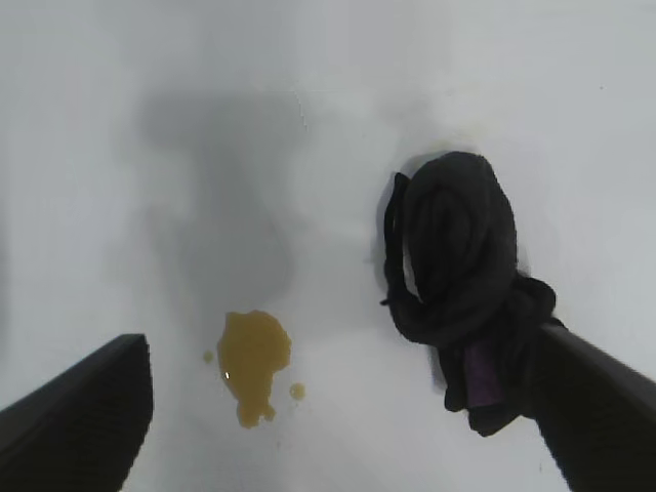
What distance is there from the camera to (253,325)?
0.269 meters

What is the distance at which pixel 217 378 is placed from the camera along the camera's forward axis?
27.3 centimetres

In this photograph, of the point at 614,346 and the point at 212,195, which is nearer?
the point at 614,346

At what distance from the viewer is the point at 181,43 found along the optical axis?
0.954 feet

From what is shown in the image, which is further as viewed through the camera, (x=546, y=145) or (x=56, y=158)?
(x=56, y=158)

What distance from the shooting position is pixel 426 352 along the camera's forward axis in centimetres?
24.2

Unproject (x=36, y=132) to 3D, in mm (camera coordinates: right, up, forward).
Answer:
(-176, 61, 317)

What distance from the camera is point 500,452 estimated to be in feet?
0.758

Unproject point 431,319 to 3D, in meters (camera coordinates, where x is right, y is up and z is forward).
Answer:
(0.040, -0.034, 0.212)

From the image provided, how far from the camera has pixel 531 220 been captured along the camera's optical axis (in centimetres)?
23.2

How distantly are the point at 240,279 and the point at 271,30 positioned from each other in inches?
5.15

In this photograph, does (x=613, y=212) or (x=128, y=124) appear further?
(x=128, y=124)

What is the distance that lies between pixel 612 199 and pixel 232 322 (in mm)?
187

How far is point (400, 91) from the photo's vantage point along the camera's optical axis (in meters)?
0.253

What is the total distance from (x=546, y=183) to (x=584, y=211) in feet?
0.063

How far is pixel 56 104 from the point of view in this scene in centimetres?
31.4

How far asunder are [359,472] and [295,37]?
0.710 feet

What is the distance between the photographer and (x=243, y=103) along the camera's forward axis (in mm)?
278

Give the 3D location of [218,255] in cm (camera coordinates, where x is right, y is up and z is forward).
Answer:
(-5.9, -1.1, 27.7)

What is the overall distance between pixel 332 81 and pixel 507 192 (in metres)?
0.101

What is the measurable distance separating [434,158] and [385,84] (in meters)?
0.044
